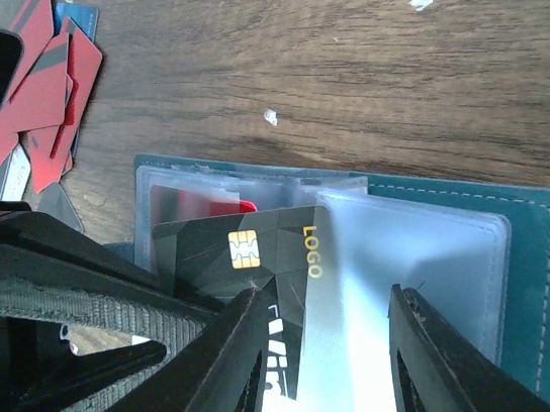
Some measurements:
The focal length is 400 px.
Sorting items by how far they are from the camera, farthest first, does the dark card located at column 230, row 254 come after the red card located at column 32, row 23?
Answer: yes
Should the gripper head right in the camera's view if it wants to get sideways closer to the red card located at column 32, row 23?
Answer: no
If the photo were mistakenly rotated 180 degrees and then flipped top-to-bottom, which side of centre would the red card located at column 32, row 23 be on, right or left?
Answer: right
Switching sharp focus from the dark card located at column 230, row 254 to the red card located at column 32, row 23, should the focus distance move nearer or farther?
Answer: farther
